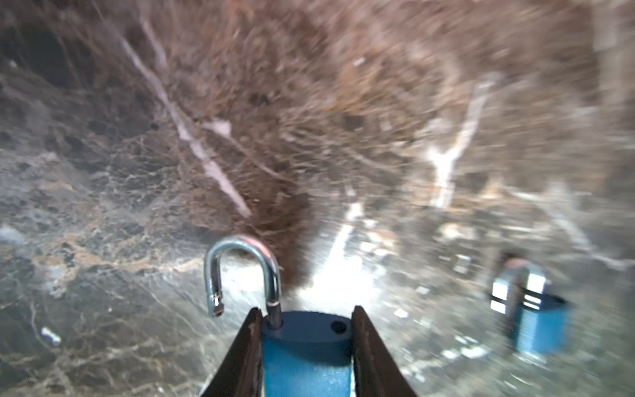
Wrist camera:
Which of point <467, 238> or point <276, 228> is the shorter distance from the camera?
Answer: point <276, 228>
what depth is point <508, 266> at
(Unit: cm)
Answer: 15.7
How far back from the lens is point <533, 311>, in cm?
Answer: 15.7
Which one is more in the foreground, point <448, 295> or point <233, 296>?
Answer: point <233, 296>
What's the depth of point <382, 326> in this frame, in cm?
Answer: 14.7
